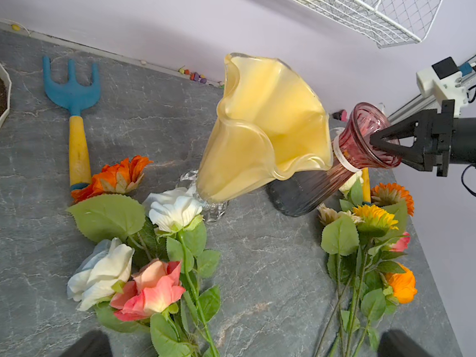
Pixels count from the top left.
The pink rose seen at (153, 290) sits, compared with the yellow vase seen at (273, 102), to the left in the photo.
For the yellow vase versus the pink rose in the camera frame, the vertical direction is up.
